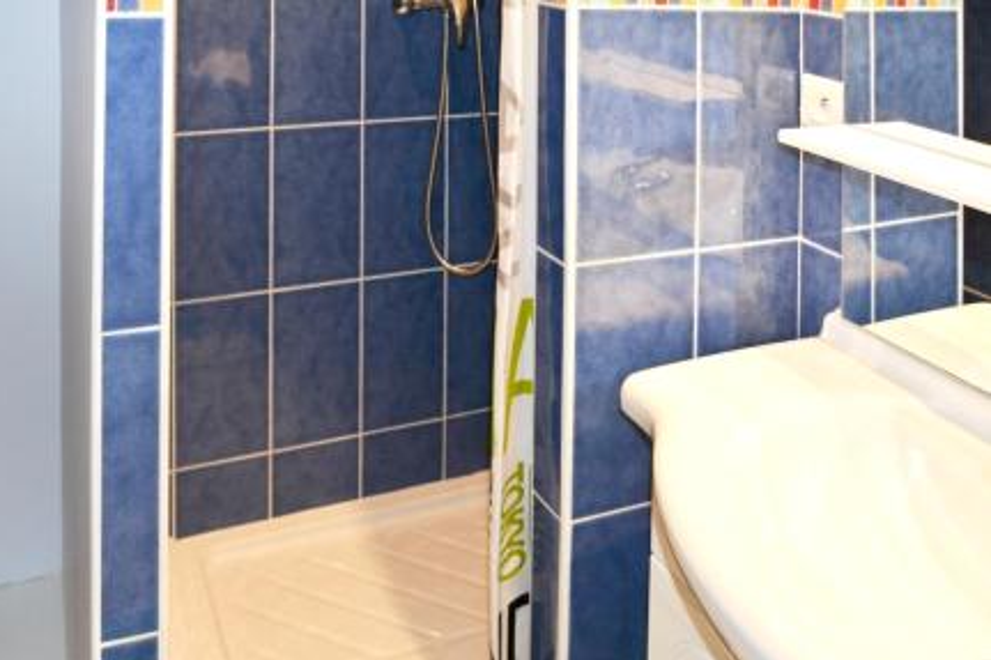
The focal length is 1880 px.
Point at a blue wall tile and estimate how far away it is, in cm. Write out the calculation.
Location: (132, 175)
Endpoints: (132, 325), (134, 21)
Span in pixels = sqrt((134 - 132)^2 + (325 - 21)^2) = 304 px
True span ≈ 33.9 cm
Distance = focal length * true span / span in pixels = 1880 * 33.9 / 304 = 209.6 cm
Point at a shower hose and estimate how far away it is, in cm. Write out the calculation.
Location: (440, 148)
Endpoints: (461, 277), (474, 8)
Span in pixels = sqrt((474 - 461)^2 + (277 - 8)^2) = 269 px
True span ≈ 48.2 cm
Distance = focal length * true span / span in pixels = 1880 * 48.2 / 269 = 336.9 cm
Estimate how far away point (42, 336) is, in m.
3.179
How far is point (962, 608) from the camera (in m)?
1.984
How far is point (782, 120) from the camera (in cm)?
230.6
